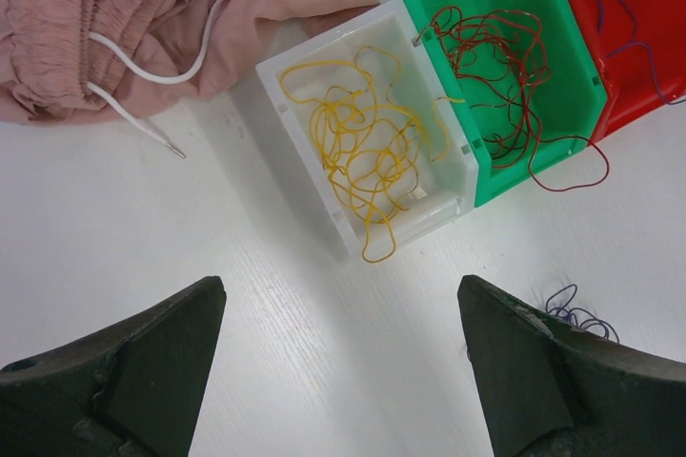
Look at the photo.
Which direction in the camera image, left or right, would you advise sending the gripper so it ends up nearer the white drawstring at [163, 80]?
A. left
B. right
A.
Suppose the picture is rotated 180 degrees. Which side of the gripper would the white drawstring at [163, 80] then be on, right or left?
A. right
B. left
A.
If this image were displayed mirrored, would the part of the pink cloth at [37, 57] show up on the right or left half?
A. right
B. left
A.
